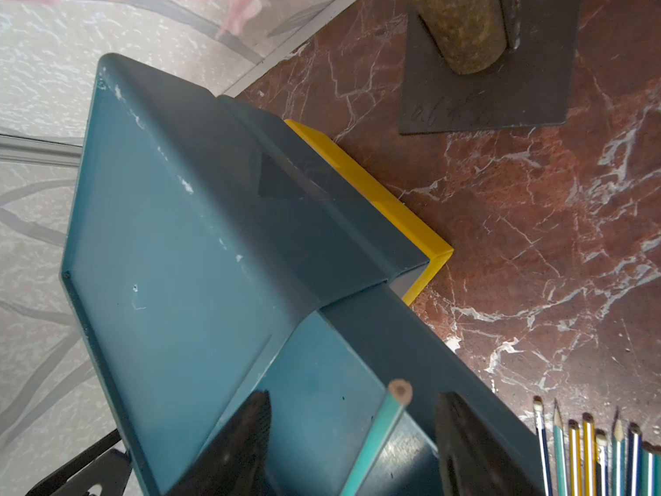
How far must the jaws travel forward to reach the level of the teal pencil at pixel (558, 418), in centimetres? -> 9.9
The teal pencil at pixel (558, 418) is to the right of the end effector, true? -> yes
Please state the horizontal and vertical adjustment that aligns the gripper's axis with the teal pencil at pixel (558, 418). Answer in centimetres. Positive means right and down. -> 17.4, 15.4
